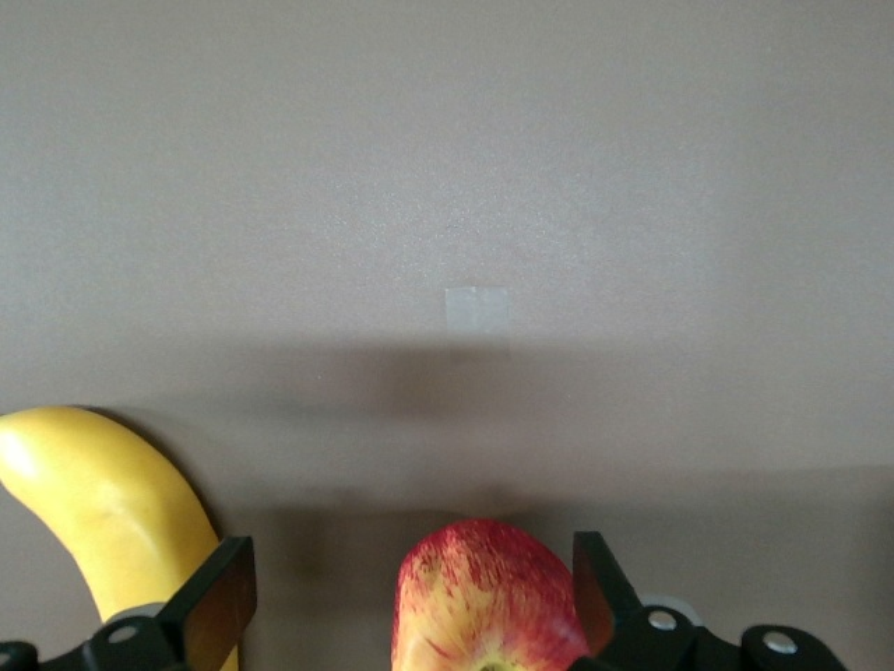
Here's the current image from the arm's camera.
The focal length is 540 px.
What is the two-direction offset between the gripper axis and the apple at pixel (485, 594)? I need it in m. Reply in plain English.
=> 0.021 m to the right and 0.015 m down in the end effector's frame.
How far is the banana at pixel (113, 499) in front of your fingers, counting only the gripper's forward direction? I need it in m. Tell me briefly.
=> About 0.022 m along the axis.
By how much, and which way, is the banana at pixel (113, 499) off to the side of the gripper? I need it in m. Tell me briefly.
=> Just about 0.107 m to the left.
Please tell me how far I should go up or down in the gripper's own frame to center on the banana at pixel (113, 499). I need it in m. Answer in a sentence.
=> You need 0.006 m up.
